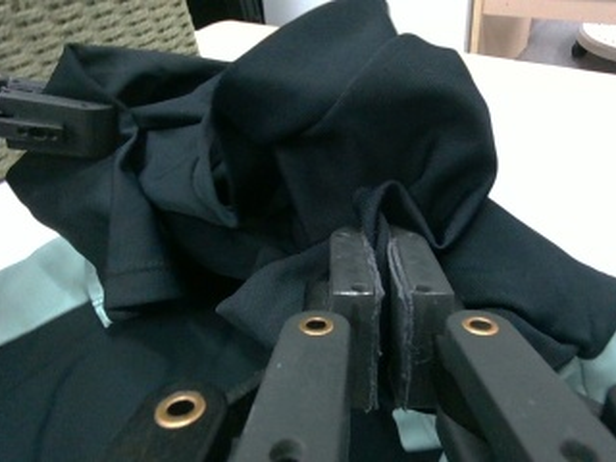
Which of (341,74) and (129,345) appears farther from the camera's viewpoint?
(129,345)

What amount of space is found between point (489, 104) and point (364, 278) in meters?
0.291

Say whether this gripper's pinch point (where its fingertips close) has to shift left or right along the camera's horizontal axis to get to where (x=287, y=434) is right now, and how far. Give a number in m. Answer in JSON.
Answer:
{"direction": "left", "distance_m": 0.019}

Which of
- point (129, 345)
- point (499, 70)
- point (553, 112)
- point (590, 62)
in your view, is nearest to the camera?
point (129, 345)

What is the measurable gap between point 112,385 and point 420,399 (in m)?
0.165

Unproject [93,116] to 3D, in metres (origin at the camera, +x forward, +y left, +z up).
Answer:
(0.181, 0.089, 0.048)

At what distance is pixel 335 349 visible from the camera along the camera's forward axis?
6.4 cm

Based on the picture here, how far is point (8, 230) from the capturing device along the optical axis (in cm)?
30.4

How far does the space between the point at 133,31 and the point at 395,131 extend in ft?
1.186

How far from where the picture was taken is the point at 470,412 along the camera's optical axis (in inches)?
2.40

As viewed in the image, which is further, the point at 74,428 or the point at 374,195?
the point at 74,428

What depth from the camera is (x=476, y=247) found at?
0.110 meters

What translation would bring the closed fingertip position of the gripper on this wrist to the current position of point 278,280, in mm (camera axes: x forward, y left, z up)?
(10, 25, -8)

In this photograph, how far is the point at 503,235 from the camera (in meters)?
0.110

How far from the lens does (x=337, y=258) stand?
0.297 feet

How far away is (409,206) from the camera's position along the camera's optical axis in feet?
0.342

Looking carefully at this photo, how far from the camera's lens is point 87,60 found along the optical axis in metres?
0.185

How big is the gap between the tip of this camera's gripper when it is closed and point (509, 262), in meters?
0.036

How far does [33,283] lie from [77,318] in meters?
0.051

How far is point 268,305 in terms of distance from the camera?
119 mm

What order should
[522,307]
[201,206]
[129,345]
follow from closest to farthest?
1. [522,307]
2. [201,206]
3. [129,345]

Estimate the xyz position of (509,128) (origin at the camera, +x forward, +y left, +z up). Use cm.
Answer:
(29.0, -14.5, 7.4)

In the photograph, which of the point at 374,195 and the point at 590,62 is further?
the point at 590,62

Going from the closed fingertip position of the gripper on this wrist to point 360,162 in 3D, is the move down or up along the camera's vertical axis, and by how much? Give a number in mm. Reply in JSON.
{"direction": "up", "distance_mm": 26}

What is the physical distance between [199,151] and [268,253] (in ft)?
0.157

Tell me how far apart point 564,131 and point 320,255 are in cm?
24.7

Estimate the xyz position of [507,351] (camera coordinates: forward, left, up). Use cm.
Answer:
(6.1, -3.0, -1.8)
